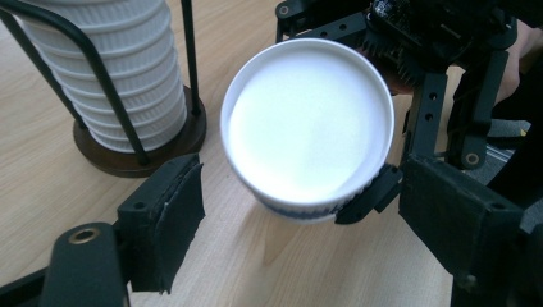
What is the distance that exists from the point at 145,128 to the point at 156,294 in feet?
0.369

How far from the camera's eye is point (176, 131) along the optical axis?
0.752 ft

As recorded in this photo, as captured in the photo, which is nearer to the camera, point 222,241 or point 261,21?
point 222,241

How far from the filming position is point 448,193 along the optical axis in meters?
0.068

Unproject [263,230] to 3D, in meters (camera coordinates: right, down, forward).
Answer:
(-0.006, 0.058, 0.209)

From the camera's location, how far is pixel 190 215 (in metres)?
0.091

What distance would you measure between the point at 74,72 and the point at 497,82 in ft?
0.700

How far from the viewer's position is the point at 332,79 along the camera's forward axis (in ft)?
0.410

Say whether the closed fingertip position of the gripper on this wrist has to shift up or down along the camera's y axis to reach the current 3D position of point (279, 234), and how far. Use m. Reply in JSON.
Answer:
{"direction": "down", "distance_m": 0.053}

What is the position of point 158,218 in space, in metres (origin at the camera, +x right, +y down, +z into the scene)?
(-0.029, 0.016, 0.071)

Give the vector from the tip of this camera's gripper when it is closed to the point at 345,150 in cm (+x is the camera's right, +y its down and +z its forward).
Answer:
(2.2, -0.9, 0.7)

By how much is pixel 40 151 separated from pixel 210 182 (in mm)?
138

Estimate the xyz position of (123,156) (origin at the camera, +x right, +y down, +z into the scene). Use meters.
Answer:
(-0.116, 0.002, 0.216)

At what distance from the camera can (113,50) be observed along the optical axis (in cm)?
14.8

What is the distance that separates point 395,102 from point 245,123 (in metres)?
0.240

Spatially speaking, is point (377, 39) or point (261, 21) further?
point (261, 21)

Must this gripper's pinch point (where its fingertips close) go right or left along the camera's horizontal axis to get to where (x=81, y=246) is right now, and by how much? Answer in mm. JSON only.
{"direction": "left", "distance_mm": 52}

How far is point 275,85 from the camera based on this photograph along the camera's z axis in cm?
12.8

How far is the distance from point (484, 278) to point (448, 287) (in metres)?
0.177

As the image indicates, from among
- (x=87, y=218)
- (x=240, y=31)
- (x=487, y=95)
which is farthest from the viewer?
(x=240, y=31)

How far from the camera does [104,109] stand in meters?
0.179

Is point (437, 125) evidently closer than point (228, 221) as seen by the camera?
Yes

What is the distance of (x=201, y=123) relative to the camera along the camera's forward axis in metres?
0.246

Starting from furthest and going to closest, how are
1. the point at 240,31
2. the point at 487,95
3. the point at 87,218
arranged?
1. the point at 240,31
2. the point at 87,218
3. the point at 487,95

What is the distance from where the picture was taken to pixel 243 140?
4.95 inches

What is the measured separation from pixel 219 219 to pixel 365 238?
0.373ft

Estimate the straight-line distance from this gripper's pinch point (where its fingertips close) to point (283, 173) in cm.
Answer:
0.8
